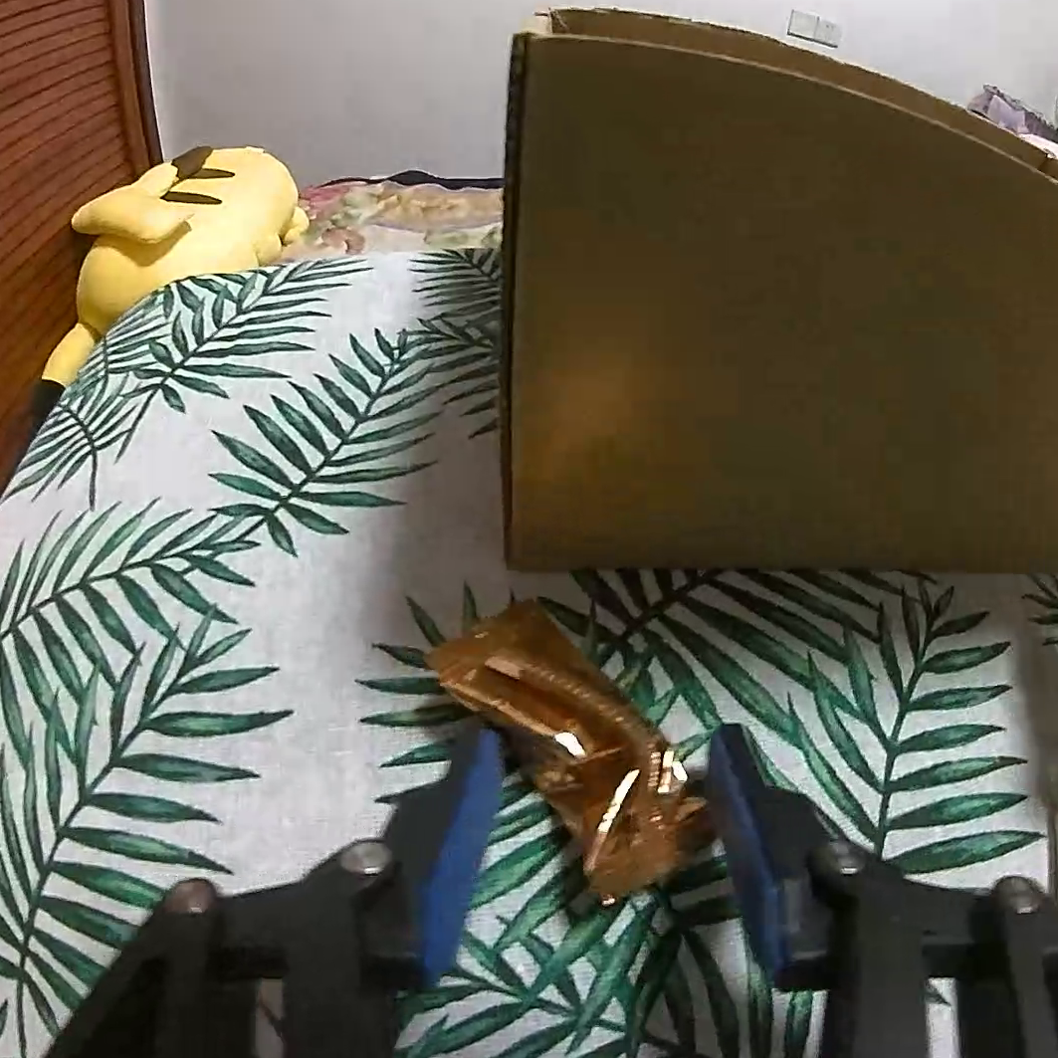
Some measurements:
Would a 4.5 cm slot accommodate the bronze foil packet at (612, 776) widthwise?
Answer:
yep
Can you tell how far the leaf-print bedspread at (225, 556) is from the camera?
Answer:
~14.8 cm
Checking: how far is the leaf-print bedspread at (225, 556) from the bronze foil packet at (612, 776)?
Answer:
~12.2 cm
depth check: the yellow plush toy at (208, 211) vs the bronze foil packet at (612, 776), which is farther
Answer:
the yellow plush toy
